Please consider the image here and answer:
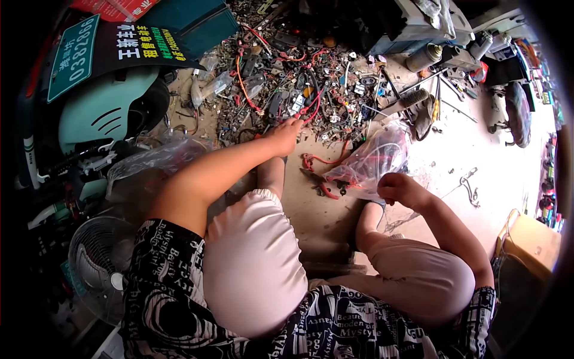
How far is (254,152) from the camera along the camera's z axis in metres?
0.338

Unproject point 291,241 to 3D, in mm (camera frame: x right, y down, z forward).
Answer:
(2, 86, 218)

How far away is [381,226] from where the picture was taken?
58.3 cm

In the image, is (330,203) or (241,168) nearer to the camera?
(241,168)

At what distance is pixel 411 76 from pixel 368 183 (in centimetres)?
42.5

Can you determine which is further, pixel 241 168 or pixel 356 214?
pixel 356 214

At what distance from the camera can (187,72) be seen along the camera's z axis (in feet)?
1.710

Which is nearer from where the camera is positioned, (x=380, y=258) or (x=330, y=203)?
(x=380, y=258)

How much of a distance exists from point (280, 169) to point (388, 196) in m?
0.288

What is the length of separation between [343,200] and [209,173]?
44.6cm

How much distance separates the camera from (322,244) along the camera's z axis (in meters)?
0.604

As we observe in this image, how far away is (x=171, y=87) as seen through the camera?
53.4 cm

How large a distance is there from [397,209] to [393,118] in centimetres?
32.1

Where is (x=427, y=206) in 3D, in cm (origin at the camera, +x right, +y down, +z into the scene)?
(26.4, 6.6, 27.4)

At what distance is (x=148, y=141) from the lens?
42.4 centimetres

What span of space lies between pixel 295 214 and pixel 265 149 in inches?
12.05

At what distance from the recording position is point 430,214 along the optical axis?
273 mm

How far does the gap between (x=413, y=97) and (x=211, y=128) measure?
671 millimetres

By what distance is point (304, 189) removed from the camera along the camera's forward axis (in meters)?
0.572

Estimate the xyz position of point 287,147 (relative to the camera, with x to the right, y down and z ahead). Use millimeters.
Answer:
(-3, -55, 415)

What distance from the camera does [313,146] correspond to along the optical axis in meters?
0.552
